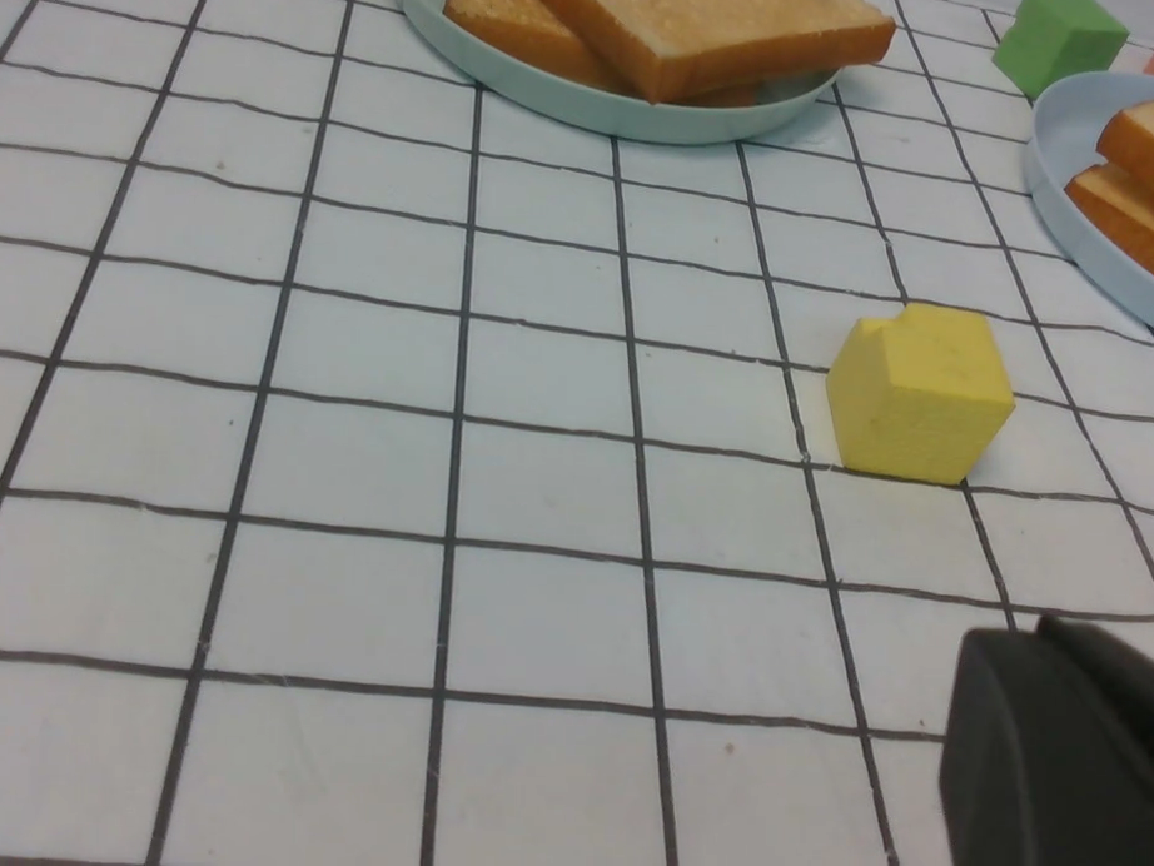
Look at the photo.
[request] Can I get the width of the yellow cube?
[A] 20.8 cm
[B] 10.6 cm
[C] 2.7 cm
[D] 5.4 cm
[reply] D
